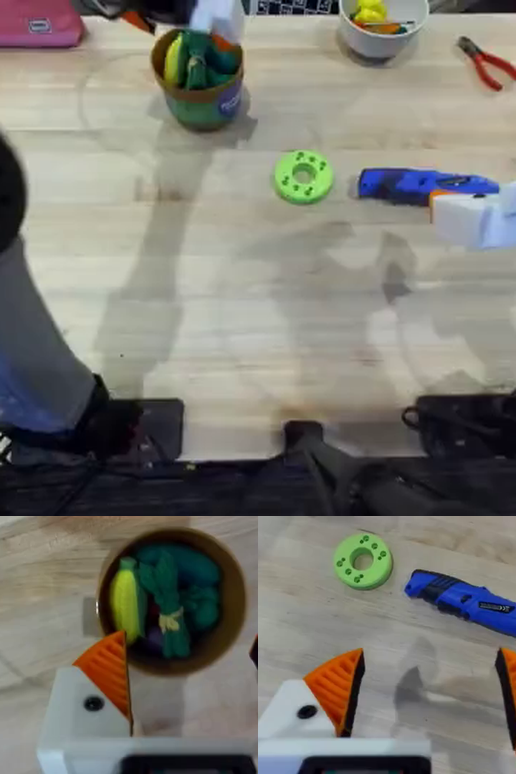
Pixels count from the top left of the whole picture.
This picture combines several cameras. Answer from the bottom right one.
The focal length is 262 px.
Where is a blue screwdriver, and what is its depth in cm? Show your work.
Position in the image: (476, 595)
Edge pixels: (475, 623), (487, 589)
Apparent size = sqrt((487 - 475)^2 + (623 - 589)^2) = 36 px
Actual size: about 5.1 cm
Distance = focal length * actual size / apparent size = 262 * 5.1 / 36 = 37.1 cm
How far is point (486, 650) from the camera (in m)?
0.402
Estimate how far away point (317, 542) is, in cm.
43.5
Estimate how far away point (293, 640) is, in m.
0.411
